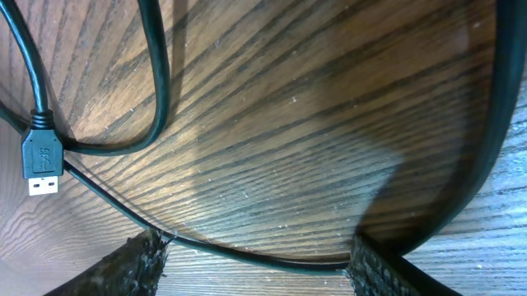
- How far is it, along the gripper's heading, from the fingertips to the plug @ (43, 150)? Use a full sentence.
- Counting only the direction the gripper points, the plug @ (43, 150) is ahead of the jaw tips by 4.5cm.
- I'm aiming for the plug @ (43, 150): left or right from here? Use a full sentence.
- For alignment with the plug @ (43, 150), the direction of travel is left.
